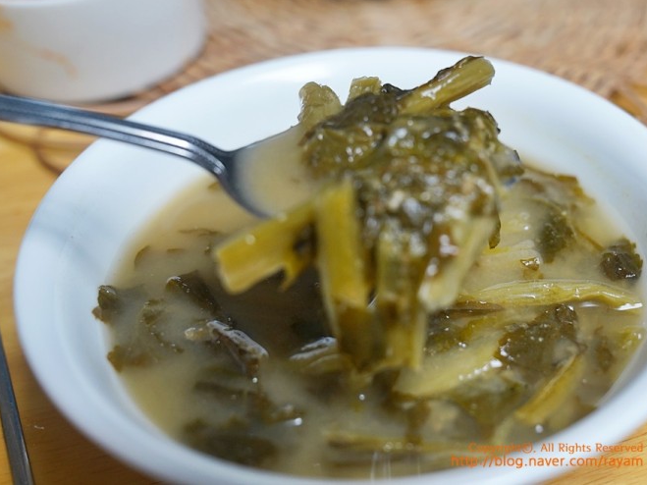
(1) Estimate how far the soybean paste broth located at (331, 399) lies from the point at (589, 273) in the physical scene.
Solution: 7.1 cm
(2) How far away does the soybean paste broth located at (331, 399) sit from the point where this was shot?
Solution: 27.9 cm
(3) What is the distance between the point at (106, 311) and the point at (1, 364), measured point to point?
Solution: 3.6 cm
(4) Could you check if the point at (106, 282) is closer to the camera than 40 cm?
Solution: yes
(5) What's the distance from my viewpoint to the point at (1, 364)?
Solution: 30.6 cm
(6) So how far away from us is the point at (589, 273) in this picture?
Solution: 30.7 cm
